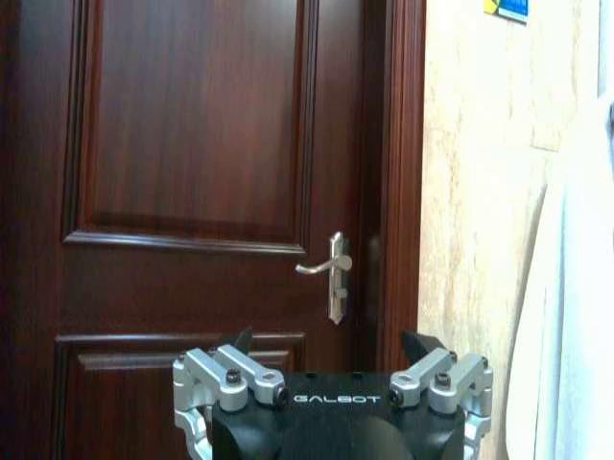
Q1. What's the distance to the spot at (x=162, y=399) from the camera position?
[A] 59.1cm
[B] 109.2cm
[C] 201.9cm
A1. [A]

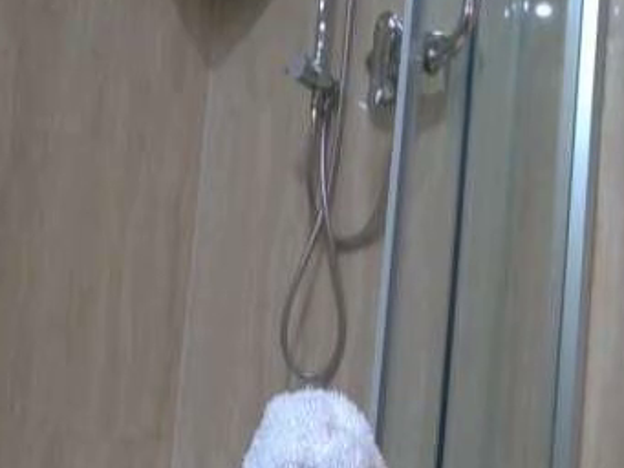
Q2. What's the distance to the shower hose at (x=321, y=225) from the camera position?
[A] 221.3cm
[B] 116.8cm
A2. [B]

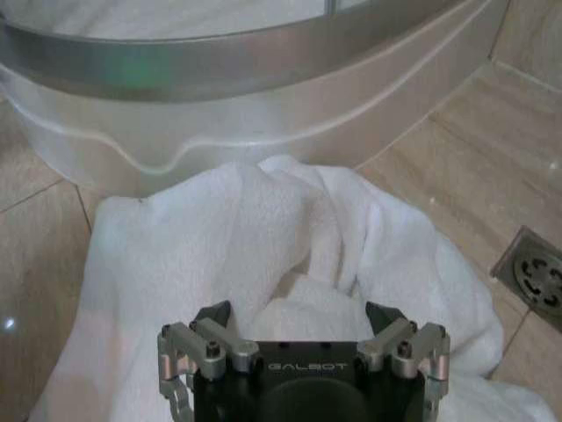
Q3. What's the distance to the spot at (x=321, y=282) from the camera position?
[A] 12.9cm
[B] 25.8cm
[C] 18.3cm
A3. [B]

